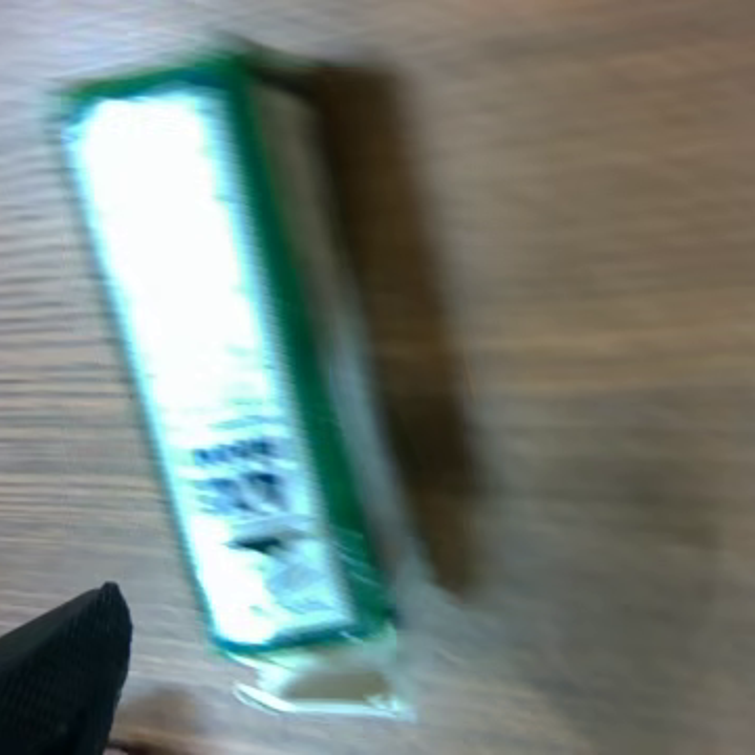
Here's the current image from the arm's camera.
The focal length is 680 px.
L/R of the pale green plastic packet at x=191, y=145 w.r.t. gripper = left
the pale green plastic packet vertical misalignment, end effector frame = up 0.061m
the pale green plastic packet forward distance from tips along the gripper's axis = 0.031m
